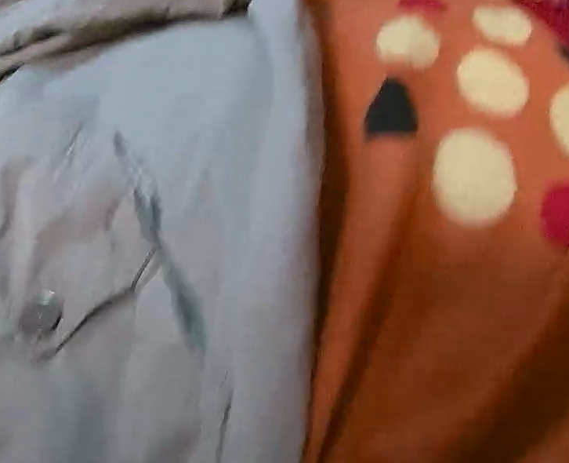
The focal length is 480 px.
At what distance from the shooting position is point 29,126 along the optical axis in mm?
201

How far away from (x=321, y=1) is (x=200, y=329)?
17.4 centimetres

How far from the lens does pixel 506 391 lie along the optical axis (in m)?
0.12

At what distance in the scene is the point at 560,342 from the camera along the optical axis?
4.56 inches

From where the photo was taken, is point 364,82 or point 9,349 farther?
point 364,82

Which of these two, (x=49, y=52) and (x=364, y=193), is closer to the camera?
(x=364, y=193)

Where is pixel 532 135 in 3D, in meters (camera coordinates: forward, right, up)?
(0.147, 0.084, 0.037)

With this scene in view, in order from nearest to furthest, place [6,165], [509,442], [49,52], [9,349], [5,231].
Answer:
[509,442] → [9,349] → [5,231] → [6,165] → [49,52]

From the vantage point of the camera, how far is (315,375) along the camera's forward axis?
0.12m

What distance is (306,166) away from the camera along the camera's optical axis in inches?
5.76

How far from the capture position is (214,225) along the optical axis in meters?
0.15

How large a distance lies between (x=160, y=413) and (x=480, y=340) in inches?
3.55

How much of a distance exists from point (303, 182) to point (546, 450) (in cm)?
10.1

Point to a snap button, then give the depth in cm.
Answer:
[42,313], 14.3 cm

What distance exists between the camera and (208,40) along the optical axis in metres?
0.21

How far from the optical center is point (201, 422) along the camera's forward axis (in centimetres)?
11.8

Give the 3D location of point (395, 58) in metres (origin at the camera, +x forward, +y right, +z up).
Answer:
(0.178, 0.045, 0.068)

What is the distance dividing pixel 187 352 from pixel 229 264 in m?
0.03
